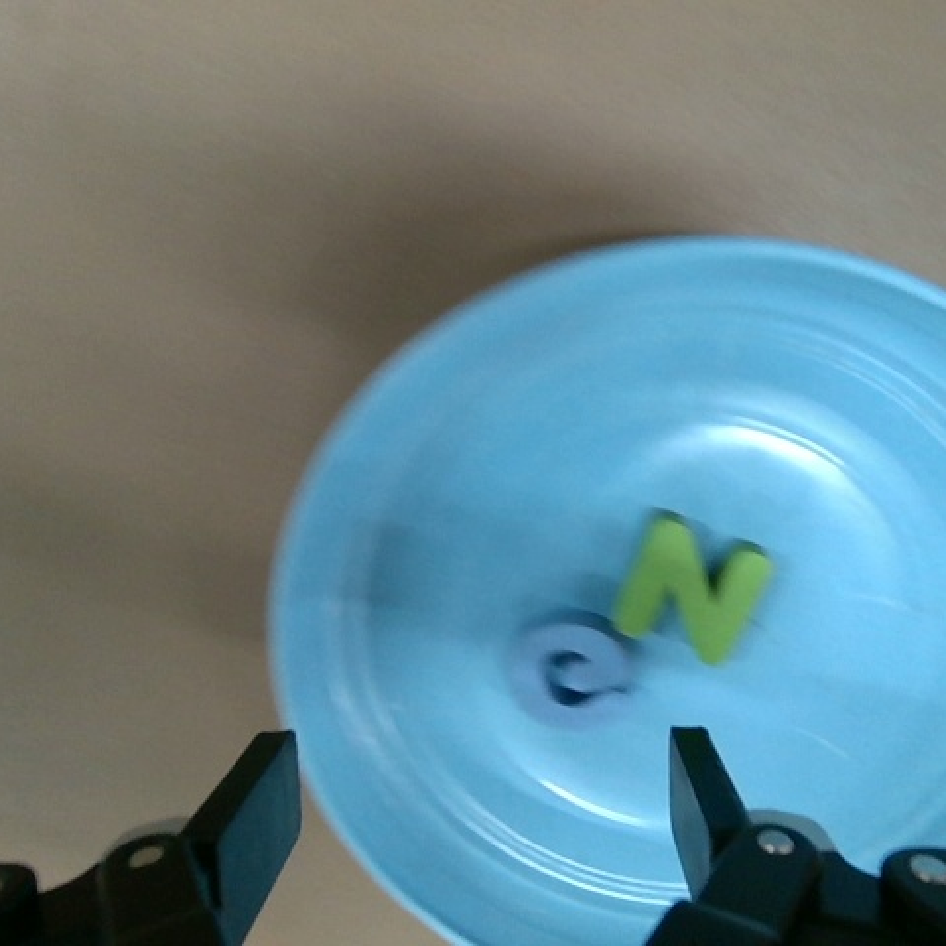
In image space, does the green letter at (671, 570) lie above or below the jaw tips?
above
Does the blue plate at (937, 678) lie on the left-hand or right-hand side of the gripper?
right
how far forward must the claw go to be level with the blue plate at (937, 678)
2.2 centimetres
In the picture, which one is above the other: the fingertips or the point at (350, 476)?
the point at (350, 476)
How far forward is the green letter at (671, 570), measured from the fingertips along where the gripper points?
2.2 centimetres
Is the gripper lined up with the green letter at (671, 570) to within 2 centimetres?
no
